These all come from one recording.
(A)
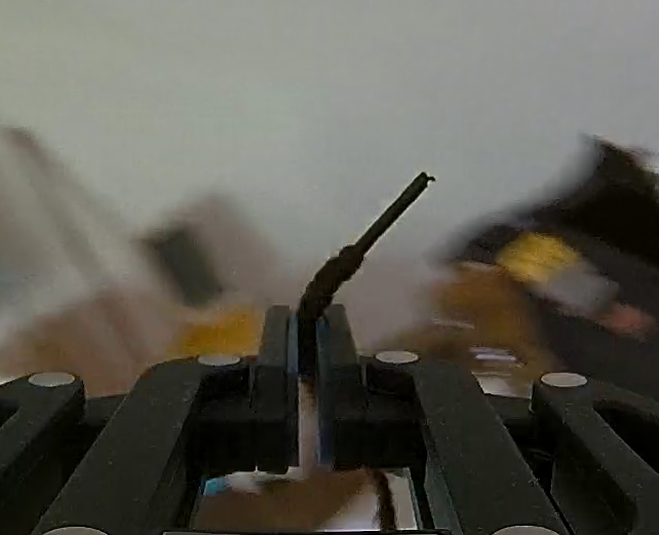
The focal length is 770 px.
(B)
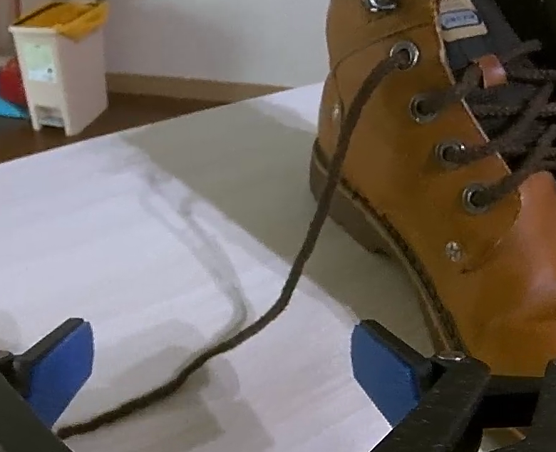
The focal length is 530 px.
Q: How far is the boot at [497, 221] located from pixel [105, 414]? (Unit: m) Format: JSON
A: {"value_m": 0.18}
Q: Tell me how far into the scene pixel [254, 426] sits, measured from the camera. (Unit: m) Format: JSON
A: {"value_m": 0.22}
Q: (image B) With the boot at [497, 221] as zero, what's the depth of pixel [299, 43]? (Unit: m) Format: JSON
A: {"value_m": 1.53}
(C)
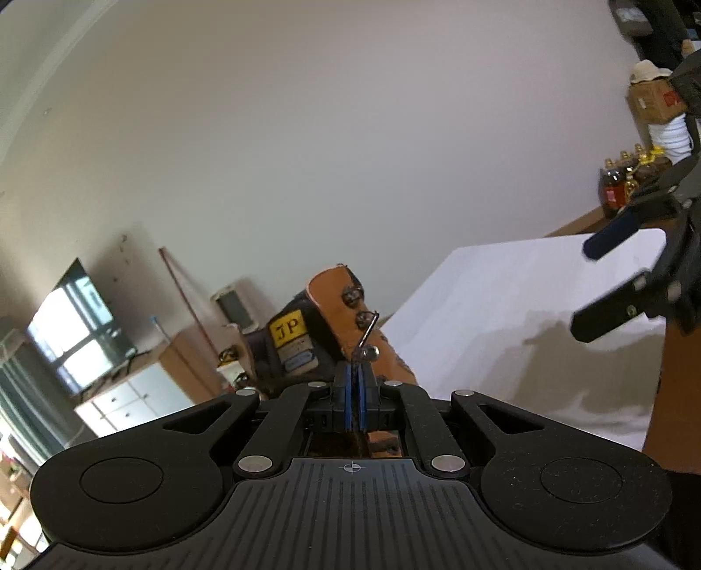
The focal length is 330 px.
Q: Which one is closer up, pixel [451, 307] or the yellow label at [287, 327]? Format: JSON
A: {"value": "yellow label at [287, 327]"}
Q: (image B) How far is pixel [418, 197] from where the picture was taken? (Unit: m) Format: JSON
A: {"value_m": 0.22}
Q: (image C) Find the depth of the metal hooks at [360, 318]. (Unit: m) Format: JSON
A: {"value_m": 0.20}
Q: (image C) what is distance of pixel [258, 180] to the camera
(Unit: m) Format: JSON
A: {"value_m": 1.56}
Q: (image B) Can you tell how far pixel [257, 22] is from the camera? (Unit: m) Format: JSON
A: {"value_m": 1.69}
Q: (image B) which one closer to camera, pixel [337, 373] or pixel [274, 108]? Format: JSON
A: {"value": "pixel [337, 373]"}
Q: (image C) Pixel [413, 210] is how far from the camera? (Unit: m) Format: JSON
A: {"value_m": 1.61}
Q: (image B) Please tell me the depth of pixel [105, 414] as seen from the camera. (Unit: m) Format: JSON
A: {"value_m": 0.21}
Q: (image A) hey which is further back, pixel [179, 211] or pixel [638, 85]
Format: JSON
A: {"value": "pixel [179, 211]"}
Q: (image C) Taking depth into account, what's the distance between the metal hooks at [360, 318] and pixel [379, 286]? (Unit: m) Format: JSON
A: {"value_m": 1.58}
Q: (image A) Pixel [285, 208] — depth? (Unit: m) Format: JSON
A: {"value_m": 1.90}
